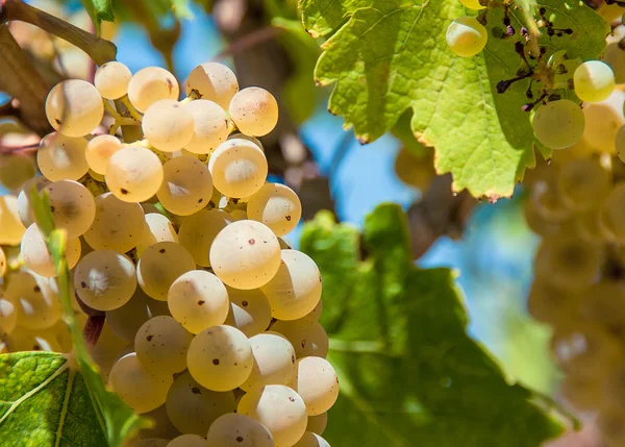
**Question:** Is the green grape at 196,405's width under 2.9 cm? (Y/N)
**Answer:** Y.

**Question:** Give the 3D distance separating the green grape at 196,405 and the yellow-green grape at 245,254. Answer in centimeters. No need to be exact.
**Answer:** Approximately 3 cm.

